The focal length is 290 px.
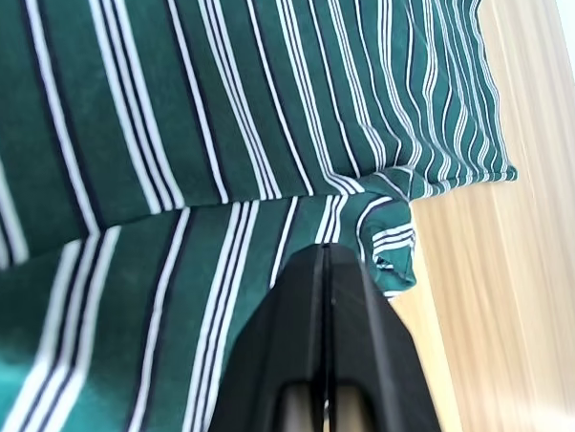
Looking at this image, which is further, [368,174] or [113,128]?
[368,174]

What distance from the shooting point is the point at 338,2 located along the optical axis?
192 mm

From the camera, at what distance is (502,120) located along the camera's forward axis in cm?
34.5

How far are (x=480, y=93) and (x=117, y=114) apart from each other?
353 mm

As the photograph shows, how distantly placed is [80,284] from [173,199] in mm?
41

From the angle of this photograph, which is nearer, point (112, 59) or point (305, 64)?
point (112, 59)

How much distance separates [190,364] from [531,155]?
1.586 ft

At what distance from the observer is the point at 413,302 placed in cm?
20.5

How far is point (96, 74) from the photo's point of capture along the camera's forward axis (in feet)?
0.339

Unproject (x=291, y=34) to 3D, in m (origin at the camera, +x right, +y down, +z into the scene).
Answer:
(0.003, -0.100, 0.165)

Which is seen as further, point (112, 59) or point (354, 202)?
point (354, 202)

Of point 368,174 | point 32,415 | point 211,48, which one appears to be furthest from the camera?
point 368,174

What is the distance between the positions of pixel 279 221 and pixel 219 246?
30 mm

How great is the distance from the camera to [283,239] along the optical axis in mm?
131

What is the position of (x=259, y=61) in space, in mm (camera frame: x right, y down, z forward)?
(-14, -78, 151)

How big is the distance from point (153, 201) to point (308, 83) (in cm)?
11.2

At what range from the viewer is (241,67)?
143 mm

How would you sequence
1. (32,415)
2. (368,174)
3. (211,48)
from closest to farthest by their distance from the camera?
(32,415) < (211,48) < (368,174)

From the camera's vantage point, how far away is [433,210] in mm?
238

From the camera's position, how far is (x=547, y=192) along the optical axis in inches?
15.92

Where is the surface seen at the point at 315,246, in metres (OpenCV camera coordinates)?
(0.008, 0.009, 0.085)

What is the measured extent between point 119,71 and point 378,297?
0.378 feet

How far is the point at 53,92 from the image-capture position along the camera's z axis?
95 millimetres
